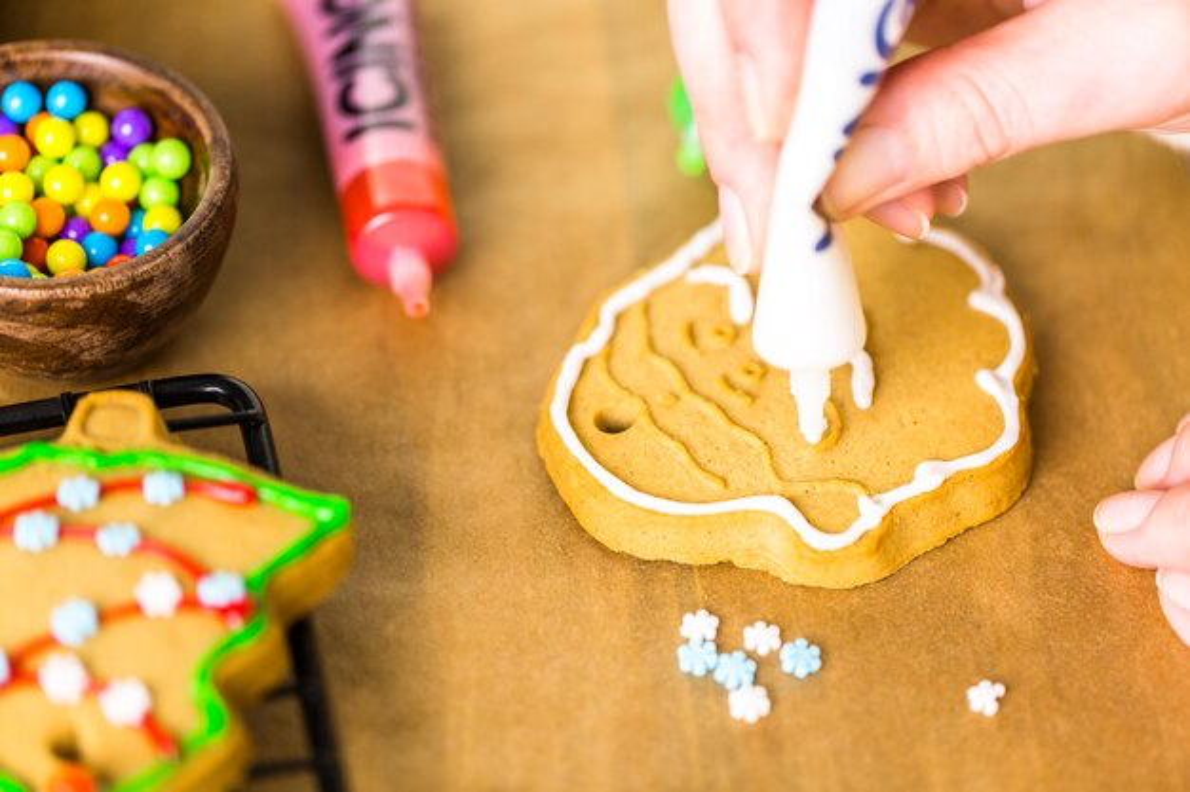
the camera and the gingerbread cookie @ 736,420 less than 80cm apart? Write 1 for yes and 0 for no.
1
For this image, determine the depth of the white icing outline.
34.5cm
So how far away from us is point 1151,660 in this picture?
33.9cm
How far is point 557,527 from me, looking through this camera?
35.6cm
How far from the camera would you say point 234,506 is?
31.4cm
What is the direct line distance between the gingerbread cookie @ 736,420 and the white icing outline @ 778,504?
2.0cm
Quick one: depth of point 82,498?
31.4cm
